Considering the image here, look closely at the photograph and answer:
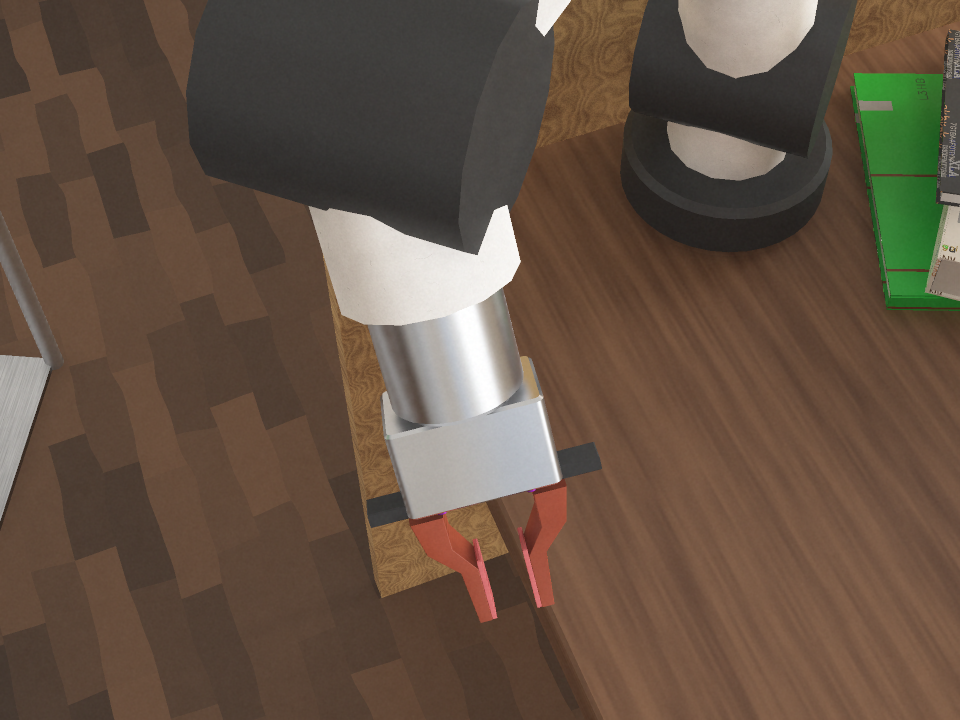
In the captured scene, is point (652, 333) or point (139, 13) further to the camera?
point (139, 13)

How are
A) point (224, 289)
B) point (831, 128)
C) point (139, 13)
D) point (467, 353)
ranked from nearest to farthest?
point (467, 353) < point (831, 128) < point (224, 289) < point (139, 13)

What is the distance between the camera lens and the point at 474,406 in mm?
514

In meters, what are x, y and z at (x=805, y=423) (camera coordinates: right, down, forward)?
(0.162, 0.032, 0.732)

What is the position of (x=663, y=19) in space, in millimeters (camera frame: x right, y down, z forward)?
(89, -166, 716)

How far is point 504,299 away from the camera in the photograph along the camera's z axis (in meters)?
0.519

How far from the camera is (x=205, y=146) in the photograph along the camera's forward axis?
471 mm

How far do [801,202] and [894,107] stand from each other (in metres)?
0.112

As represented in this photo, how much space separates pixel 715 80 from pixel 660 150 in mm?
81

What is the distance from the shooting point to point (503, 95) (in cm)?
45.8

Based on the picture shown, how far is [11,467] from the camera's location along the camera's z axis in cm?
142.1

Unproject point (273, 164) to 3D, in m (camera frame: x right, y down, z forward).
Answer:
(-0.065, -0.062, 0.465)

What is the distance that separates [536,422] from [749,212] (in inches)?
11.36

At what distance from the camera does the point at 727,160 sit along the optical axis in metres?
0.768

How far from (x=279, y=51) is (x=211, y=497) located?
100.3 cm

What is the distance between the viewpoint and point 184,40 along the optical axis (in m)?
1.775

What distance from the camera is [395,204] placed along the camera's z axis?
1.500ft

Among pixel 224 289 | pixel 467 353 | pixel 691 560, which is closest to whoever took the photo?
pixel 467 353

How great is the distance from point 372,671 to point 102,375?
0.431 metres

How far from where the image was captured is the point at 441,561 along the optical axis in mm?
559

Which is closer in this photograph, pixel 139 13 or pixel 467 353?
pixel 467 353

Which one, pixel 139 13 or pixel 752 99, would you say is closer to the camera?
pixel 752 99

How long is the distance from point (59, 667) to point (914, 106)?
2.896 ft
